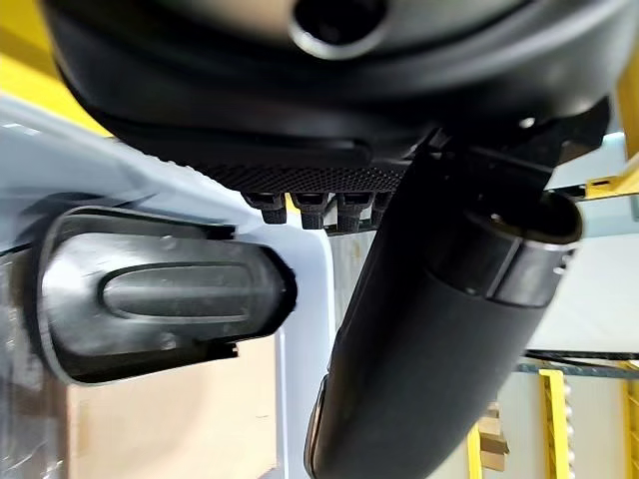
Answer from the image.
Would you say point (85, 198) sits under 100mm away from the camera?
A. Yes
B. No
B.
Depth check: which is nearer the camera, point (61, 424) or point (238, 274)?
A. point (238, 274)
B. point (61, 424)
B.
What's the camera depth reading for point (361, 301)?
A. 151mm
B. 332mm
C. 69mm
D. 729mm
C.
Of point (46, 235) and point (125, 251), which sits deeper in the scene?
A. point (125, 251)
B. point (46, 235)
A.
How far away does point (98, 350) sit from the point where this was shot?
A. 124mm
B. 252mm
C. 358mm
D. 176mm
B.
